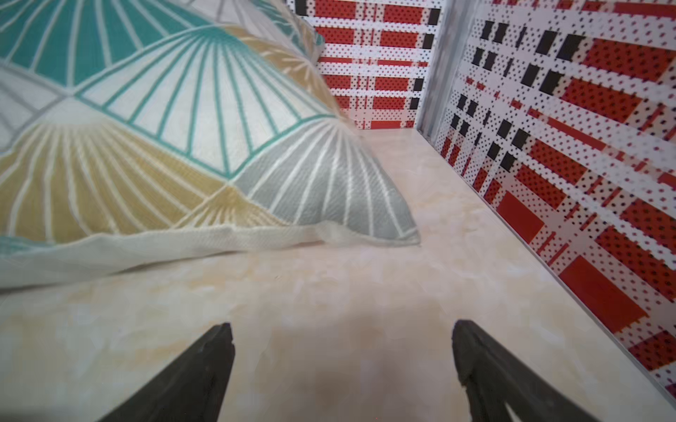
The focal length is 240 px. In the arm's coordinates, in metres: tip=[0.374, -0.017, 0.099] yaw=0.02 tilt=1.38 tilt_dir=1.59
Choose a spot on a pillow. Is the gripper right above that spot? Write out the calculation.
Pillow: pixel (165, 127)
Spot straight below the gripper: (334, 414)
Gap right in the image ≈ -0.089 m
Gap up in the image ≈ 0.068 m
Image right, in the arm's axes = (cos(yaw), sin(yaw)) = (cos(0.02), sin(0.02)) = (1.000, 0.020)
Image up, in the arm's axes = (-sin(yaw), cos(yaw)) = (-0.020, 1.000)
Move = gap right × image right + gap up × image up = -0.089 × (1.000, 0.020) + 0.068 × (-0.020, 1.000) = (-0.090, 0.066) m
New position = tip + move = (0.374, -0.017) + (-0.090, 0.066) = (0.284, 0.049) m
Distance to move = √((-0.090)² + 0.066²) = 0.112 m
Lined up (within 0.02 m)? 0.112 ≥ 0.02, so no
